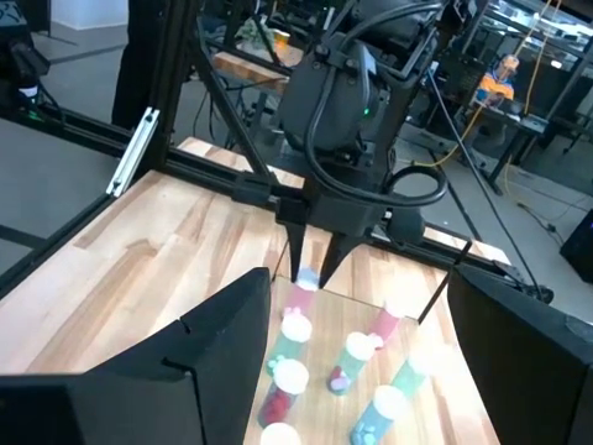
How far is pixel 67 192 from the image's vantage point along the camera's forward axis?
195.3 centimetres

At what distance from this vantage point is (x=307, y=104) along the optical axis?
11.13 inches

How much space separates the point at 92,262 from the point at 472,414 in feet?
1.600

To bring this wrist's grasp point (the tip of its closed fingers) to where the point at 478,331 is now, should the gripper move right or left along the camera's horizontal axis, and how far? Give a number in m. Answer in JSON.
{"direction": "right", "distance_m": 0.022}

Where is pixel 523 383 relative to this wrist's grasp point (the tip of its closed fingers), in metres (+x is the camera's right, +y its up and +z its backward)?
(0.023, -0.013, 0.035)

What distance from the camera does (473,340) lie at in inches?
3.63

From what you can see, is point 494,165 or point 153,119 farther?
point 494,165

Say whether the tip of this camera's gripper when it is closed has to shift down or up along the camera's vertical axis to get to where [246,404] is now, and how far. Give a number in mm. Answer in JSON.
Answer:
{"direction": "down", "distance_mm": 20}

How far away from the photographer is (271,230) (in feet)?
2.201

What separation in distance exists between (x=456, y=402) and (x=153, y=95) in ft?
2.016

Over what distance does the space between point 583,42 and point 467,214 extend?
2489 mm

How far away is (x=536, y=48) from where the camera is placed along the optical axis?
396.2cm

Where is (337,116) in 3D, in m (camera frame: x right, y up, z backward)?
(0.029, 0.075, -0.282)

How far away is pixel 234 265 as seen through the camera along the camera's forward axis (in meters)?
0.567

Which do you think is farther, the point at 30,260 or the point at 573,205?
the point at 573,205

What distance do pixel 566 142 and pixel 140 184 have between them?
5094 mm

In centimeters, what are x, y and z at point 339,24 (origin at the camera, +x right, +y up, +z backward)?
(3.5, 16.1, -32.1)

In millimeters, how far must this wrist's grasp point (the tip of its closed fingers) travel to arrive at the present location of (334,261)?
294

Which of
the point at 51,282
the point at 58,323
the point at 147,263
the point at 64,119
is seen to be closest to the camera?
the point at 58,323

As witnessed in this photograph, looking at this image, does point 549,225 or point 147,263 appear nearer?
point 147,263

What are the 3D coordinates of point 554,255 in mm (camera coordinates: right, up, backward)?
(2171, -277, -3205)

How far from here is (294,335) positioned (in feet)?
1.141

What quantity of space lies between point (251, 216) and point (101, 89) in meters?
2.827

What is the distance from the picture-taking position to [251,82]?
5.227 feet

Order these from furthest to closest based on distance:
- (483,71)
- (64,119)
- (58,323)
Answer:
(483,71) > (64,119) > (58,323)

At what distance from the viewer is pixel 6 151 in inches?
81.18

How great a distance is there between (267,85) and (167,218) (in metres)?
1.114
